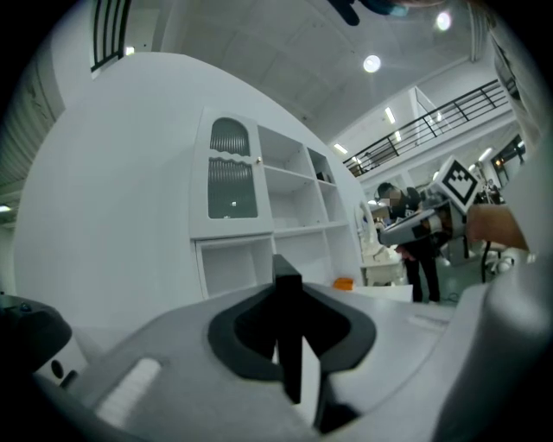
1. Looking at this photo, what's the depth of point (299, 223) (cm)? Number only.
94.6
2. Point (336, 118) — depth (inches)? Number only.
140.4
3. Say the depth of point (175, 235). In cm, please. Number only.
50.5
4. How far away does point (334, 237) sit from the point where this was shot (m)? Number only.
1.040
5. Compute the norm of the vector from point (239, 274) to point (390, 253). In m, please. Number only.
1.679
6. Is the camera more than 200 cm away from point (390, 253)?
No.
